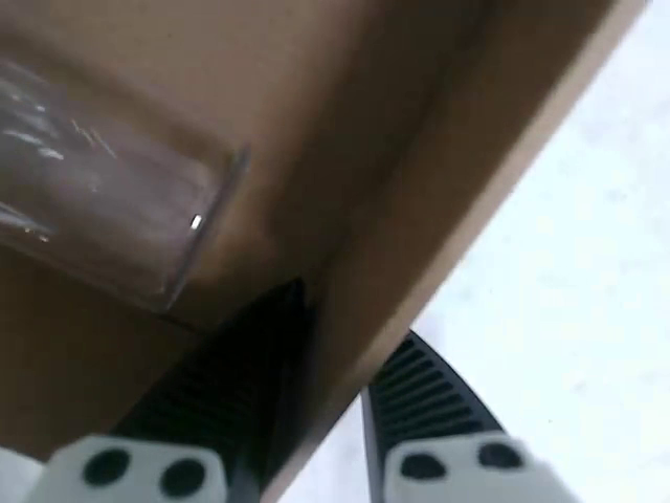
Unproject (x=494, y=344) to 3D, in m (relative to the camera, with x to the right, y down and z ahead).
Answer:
(0.046, 0.028, 0.144)

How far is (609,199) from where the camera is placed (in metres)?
0.127

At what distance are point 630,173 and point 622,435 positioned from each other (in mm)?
93

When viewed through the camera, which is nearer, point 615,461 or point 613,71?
point 613,71

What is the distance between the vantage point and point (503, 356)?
0.146m

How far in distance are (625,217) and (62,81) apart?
0.148m

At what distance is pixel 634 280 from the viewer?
0.137 meters

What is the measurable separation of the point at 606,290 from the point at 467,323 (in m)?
0.041

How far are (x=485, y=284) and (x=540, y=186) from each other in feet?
0.102

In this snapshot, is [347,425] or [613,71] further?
[347,425]

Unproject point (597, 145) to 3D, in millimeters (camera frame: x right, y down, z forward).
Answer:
(65, -27, 121)

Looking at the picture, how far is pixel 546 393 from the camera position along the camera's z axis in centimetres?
15.4

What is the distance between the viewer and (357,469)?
0.167m

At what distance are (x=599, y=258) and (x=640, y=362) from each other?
42 millimetres

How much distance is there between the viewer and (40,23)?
0.107 metres

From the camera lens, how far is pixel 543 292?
0.139m

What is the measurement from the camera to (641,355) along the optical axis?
14.8cm

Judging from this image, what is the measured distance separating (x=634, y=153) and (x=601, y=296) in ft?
0.139

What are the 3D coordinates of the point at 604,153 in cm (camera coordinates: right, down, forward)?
(6.7, -2.5, 12.2)

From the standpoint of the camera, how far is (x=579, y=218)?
129 millimetres
